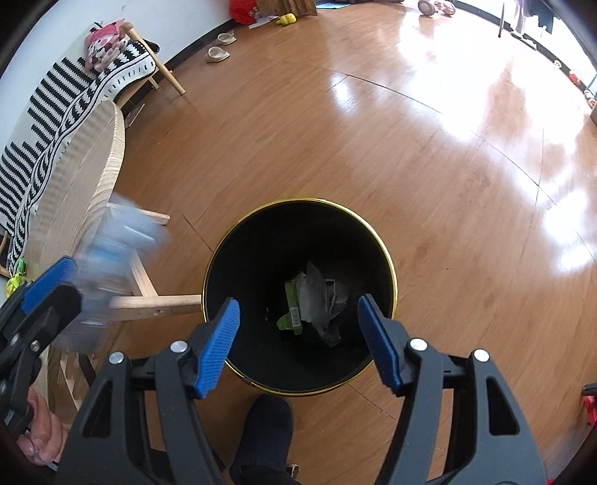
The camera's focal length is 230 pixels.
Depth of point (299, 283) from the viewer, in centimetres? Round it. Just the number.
45
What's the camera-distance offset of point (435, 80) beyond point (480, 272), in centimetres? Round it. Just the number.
19
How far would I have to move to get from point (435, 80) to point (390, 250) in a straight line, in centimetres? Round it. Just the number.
74
